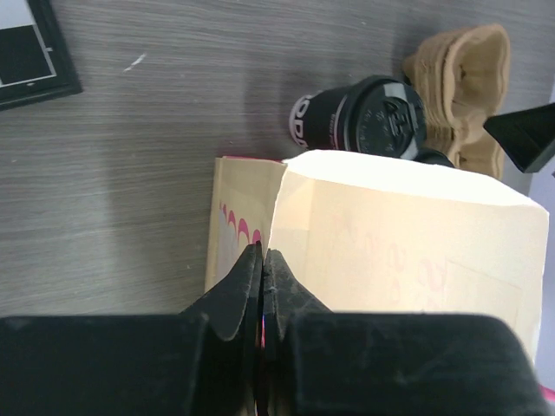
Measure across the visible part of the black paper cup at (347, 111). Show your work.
Actual size: about 13.1 cm
Edge pixels: (293, 106), (424, 120)
Size in pixels = sqrt((424 - 293)^2 + (120 - 106)^2) = 132 px
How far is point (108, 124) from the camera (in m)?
0.32
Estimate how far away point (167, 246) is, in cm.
37.9
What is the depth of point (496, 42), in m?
0.41
